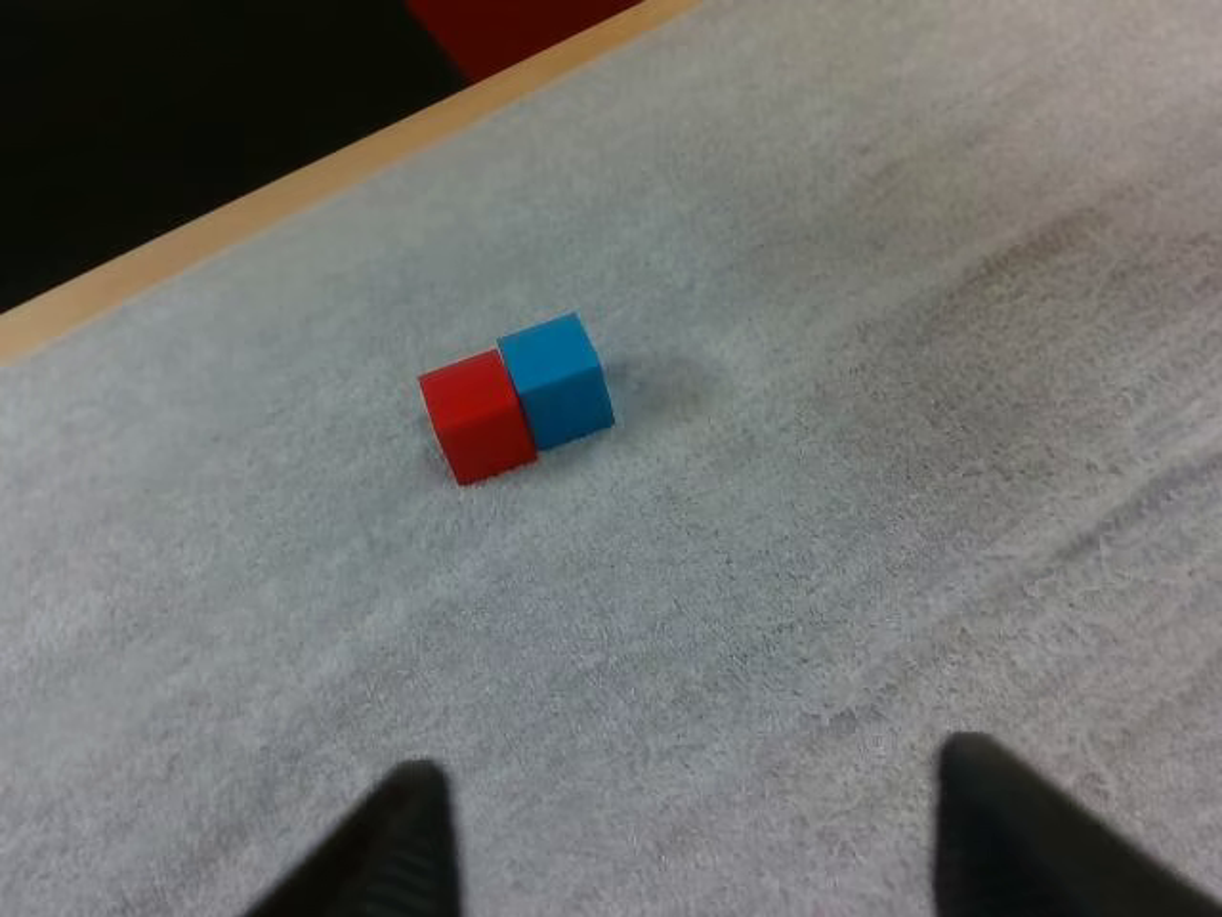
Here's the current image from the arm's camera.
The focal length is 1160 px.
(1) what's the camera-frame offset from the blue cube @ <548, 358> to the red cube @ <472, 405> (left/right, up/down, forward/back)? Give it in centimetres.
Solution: left by 3.3 / down by 2.2 / back by 1.2
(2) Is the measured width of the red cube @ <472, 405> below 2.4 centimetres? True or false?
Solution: false
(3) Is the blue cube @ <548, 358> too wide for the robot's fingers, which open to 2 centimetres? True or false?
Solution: true
